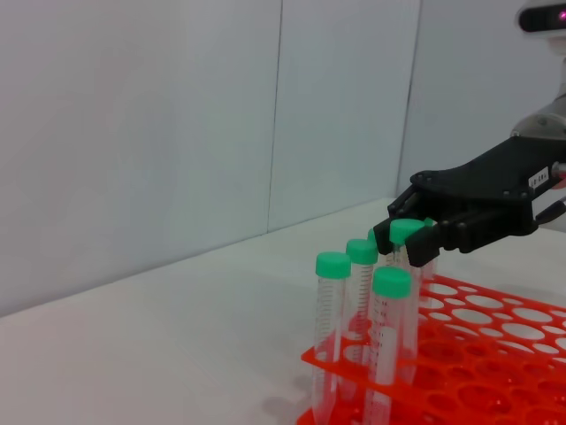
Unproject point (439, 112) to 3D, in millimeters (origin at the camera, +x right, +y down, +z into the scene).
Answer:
(279, -176, 933)

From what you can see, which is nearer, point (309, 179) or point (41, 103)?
point (41, 103)

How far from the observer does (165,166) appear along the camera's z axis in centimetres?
58.2

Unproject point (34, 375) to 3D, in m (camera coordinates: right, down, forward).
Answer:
(-0.175, 0.116, 0.392)

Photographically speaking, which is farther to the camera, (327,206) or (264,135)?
(327,206)

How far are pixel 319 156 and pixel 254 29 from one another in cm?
22.6

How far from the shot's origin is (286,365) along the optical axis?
1.403 ft

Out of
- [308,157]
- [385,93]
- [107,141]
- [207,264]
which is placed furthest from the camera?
[385,93]

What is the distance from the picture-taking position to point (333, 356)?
13.14 inches

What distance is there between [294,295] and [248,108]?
242mm

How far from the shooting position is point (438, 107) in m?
0.93

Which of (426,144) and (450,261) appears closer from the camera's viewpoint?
(450,261)

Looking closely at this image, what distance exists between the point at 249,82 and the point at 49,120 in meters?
0.25

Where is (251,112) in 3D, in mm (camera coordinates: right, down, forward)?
(-31, -126, 662)

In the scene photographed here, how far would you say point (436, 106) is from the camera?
93.4 cm

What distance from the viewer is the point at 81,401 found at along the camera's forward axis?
0.37 m

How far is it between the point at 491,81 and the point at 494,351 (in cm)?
63.3

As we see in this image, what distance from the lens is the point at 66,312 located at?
48.7 cm

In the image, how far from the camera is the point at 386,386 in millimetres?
312

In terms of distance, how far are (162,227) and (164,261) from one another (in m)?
0.04

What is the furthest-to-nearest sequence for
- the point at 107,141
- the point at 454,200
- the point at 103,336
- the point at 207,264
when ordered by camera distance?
the point at 207,264, the point at 107,141, the point at 103,336, the point at 454,200

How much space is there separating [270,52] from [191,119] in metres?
0.14

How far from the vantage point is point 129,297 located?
52.6cm
